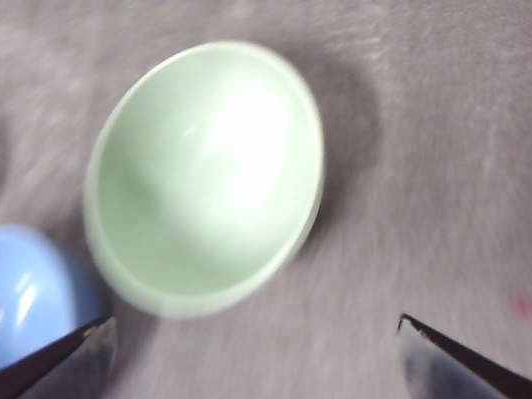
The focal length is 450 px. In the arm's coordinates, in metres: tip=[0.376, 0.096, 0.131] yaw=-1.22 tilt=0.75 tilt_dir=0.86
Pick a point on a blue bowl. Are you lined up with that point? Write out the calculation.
Blue bowl: pixel (0, 300)
Going straight down, the gripper lands at: (346, 341)
Gap right in the image ≈ -0.238 m
Gap up in the image ≈ 0.028 m
Image right, in the arm's axes = (cos(yaw), sin(yaw)) = (cos(-1.22), sin(-1.22)) = (0.344, -0.939)
Image up, in the arm's axes = (-sin(yaw), cos(yaw)) = (0.939, 0.344)
Move = gap right * image right + gap up * image up = -0.238 * (0.344, -0.939) + 0.028 * (0.939, 0.344) = (-0.056, 0.233) m
Goal = tip + move = (0.376, 0.096) + (-0.056, 0.233) = (0.320, 0.329) m
Length of the move = sqrt((-0.056)^2 + 0.233^2) = 0.240 m
Lined up (within 0.02 m)? 0.240 >= 0.02, so no
